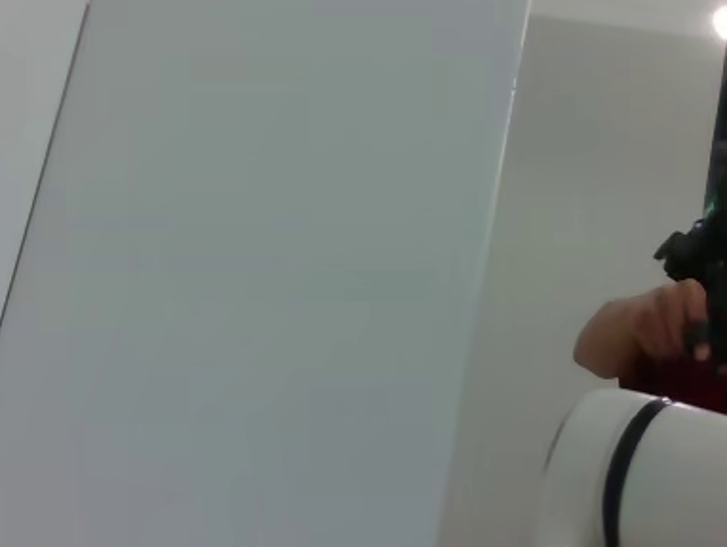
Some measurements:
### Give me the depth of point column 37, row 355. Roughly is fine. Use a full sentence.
The depth of point column 37, row 355 is 94 centimeters.

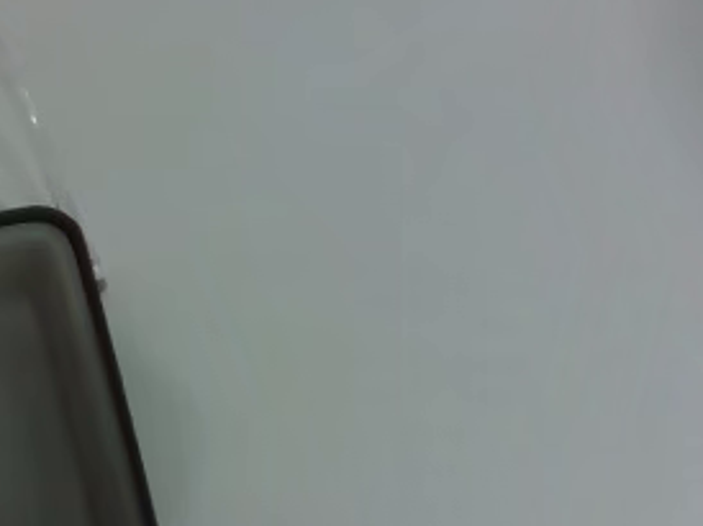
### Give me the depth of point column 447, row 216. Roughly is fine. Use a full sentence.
The depth of point column 447, row 216 is 29 centimeters.

